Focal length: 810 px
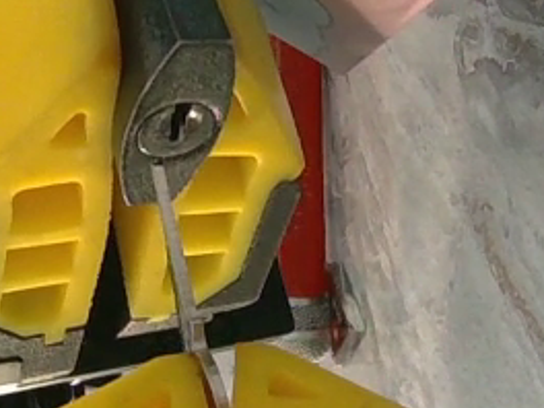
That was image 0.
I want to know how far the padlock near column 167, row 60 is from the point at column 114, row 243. 2.5 inches
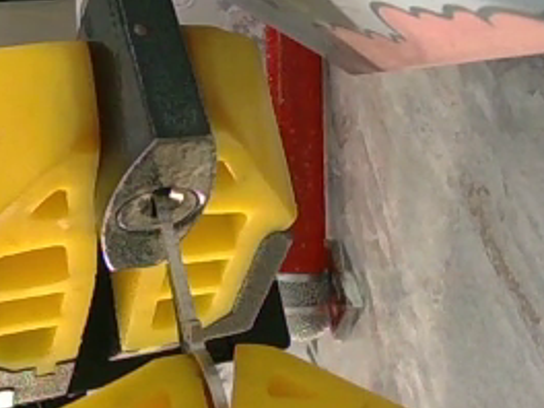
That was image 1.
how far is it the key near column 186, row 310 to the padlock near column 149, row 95 1.2 inches
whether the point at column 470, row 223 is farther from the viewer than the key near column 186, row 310 yes
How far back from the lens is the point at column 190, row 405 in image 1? 3.2 inches
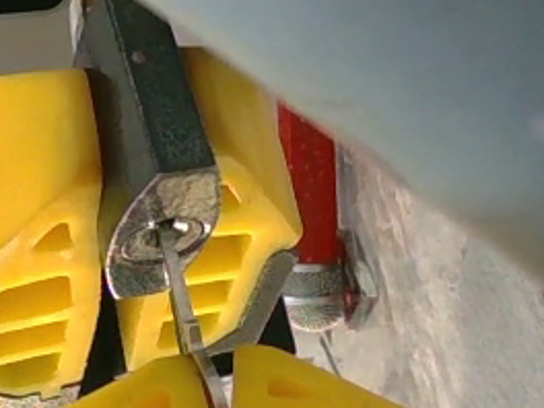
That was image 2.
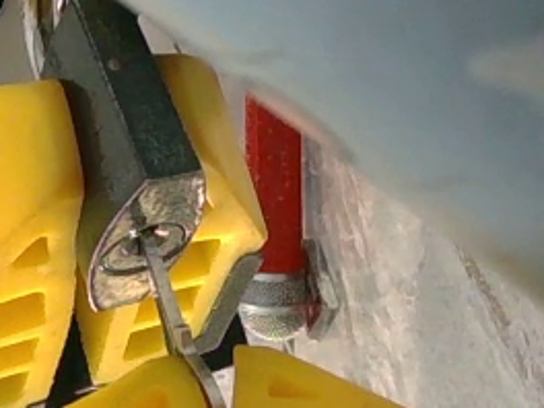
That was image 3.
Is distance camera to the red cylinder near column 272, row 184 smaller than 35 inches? yes
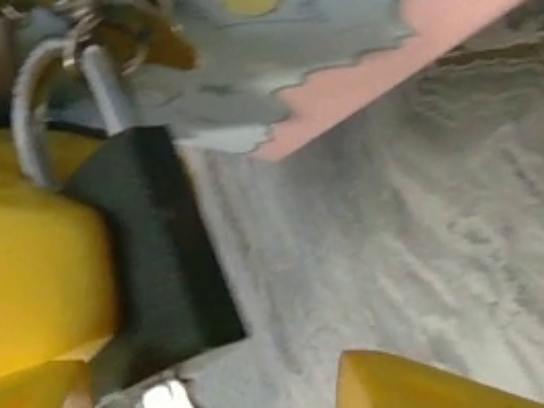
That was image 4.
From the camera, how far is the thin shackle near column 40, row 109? 4.6 inches
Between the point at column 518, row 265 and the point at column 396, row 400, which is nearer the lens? the point at column 396, row 400
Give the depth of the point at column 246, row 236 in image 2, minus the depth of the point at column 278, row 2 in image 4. 0.9 inches
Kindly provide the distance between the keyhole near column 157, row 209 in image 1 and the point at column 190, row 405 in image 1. 1.2 inches
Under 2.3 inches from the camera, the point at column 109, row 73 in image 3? no
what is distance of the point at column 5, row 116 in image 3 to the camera 3.8 inches
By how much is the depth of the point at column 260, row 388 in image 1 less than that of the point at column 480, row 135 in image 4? 2.7 inches
